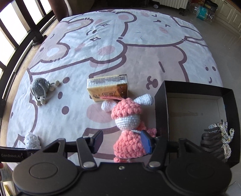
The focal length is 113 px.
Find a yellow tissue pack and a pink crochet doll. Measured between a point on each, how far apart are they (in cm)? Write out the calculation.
Yellow tissue pack: pixel (108, 88), depth ≈ 19.5 cm
Pink crochet doll: pixel (129, 136), depth ≈ 17.7 cm
Gap in the image plane ≈ 8.8 cm
Depth gap = 19.5 − 17.7 = 1.8 cm
Total distance = √(gap in the image plane² + depth gap²) = √(8.8² + 1.8²) = 9.0 cm
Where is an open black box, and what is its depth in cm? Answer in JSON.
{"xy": [161, 105], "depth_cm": 18.7}
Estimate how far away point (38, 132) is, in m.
0.222
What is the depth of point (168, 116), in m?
0.156
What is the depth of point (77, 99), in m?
0.245
